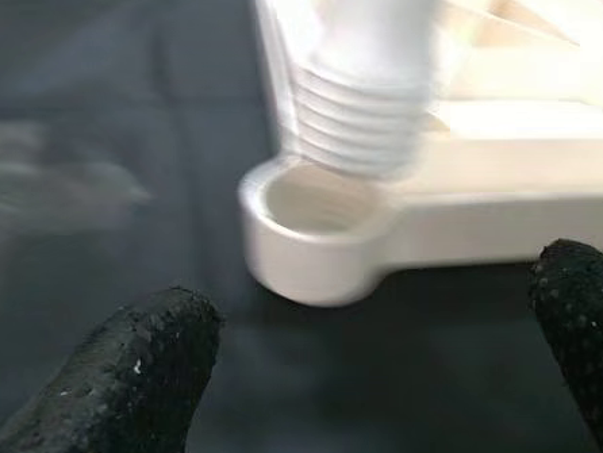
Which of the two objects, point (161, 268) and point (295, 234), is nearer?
point (295, 234)

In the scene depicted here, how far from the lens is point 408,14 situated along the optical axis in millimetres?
145

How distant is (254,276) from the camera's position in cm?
21.6

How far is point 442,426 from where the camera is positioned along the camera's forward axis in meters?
0.17

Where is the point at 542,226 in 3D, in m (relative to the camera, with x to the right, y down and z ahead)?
(0.095, 0.000, 0.211)

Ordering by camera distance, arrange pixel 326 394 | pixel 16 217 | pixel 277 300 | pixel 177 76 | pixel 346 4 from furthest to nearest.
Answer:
pixel 177 76
pixel 16 217
pixel 277 300
pixel 326 394
pixel 346 4

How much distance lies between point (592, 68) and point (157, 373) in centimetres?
36.3

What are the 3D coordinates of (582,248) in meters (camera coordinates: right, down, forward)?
(0.048, 0.004, 0.090)

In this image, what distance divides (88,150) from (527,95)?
26.6 cm

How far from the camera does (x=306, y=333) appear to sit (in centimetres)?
19.6

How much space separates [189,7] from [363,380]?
1.248ft

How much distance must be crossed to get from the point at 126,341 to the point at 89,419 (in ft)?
0.05

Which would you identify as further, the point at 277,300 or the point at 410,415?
the point at 277,300

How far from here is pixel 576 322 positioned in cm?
8.1

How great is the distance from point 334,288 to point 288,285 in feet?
0.06

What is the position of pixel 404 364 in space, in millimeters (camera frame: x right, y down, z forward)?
(36, 48, 186)

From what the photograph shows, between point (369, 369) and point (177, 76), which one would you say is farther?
point (177, 76)

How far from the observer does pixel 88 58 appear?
14.90 inches

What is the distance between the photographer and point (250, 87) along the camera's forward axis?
1.167 feet

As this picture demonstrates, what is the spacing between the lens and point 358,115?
0.16 metres

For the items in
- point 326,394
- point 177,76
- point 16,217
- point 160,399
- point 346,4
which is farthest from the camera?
point 177,76

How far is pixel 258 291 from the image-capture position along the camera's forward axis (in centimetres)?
21.2

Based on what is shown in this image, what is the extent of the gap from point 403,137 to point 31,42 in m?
0.33
